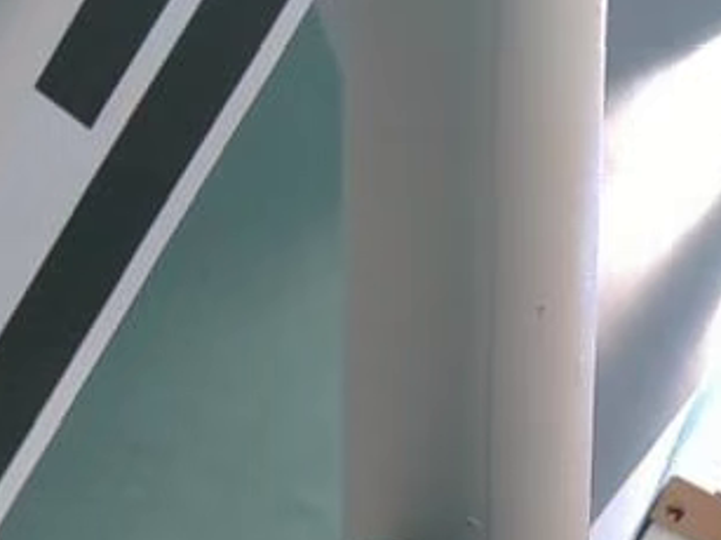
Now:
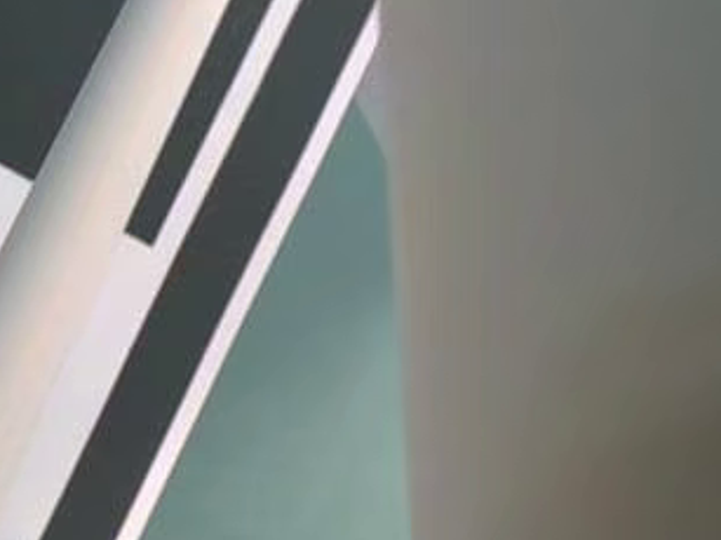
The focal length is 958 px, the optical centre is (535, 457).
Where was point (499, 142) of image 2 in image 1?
out of view
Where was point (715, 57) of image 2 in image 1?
out of view
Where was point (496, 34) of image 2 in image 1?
out of view
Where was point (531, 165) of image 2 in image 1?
out of view
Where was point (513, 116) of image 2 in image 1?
out of view
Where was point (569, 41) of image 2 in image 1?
out of view
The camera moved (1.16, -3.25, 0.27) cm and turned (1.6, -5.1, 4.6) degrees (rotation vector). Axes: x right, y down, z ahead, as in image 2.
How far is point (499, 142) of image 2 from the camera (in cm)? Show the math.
In image 1: out of view, so can't triangulate
Depth ≈ 5.0 cm
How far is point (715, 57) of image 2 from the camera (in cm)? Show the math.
In image 1: out of view, so can't triangulate
Depth ≈ 4.6 cm
